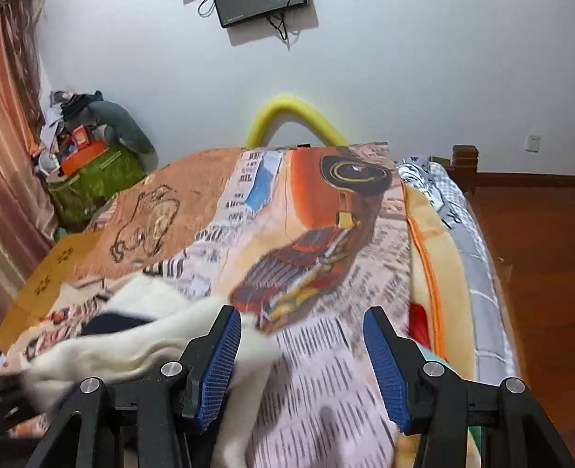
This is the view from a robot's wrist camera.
I'd like the distance from the camera to the spot at (404,419). Use inches. Tell me briefly. About 2.4 inches.
what is distance of the spot at (70,201) to the camera
Use inches. Tell me briefly. Estimated at 54.4 inches.
what is distance of the spot at (359,44) to the camera
Use inches. Tell me briefly. I'd estimate 39.6 inches.
Out of the spot at (322,260) and the spot at (229,3), which one is the farther away? Tell me briefly. Looks like the spot at (229,3).
Find the depth of the spot at (341,402). Use inches. Tell me briefly. Its depth is about 7.4 inches.
What is the distance between the spot at (409,282) and the spot at (229,3), measured point to point? Use inches. Tell me briefly. Around 50.3 inches.
